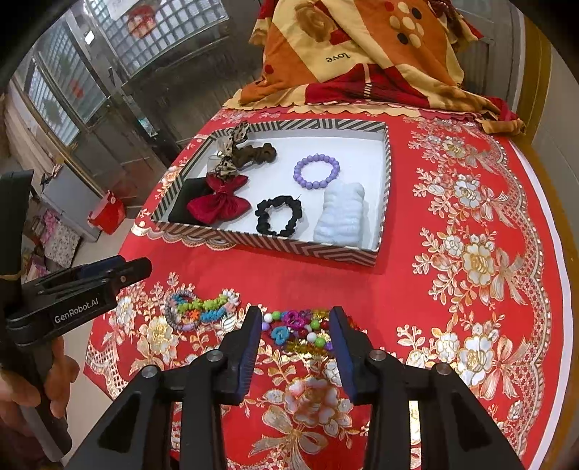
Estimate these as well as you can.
depth from camera for the spot at pixel (106, 179)
Measure in centimeters.
154.8 centimetres.

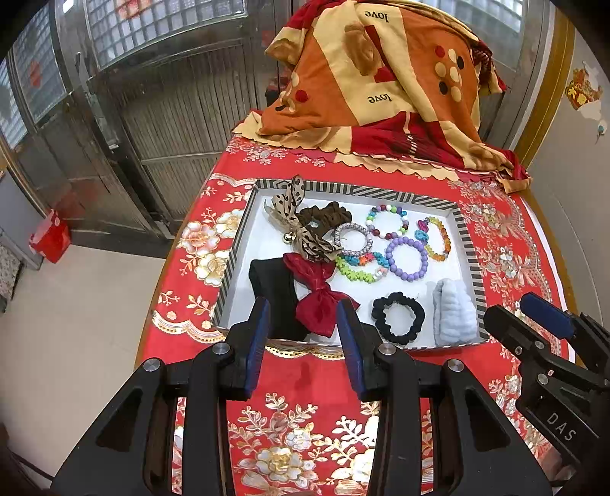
depth from camera for the spot at pixel (307, 335)
Measure in centimeters.
24.6 centimetres.

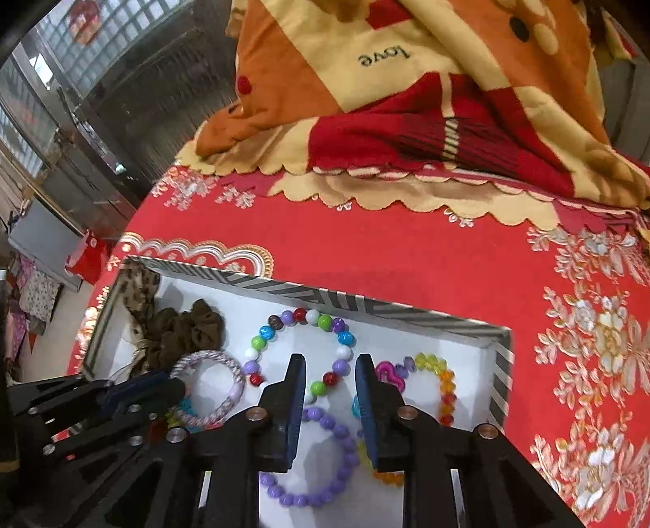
depth from camera for the spot at pixel (239, 259)
Measure in centimeters.
22.4 centimetres.

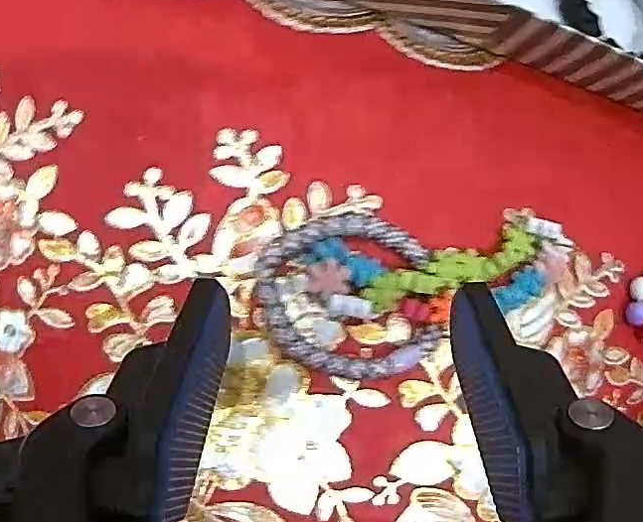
depth from camera for the spot at pixel (275, 277)
Measure in centimeters.
19.4 centimetres.

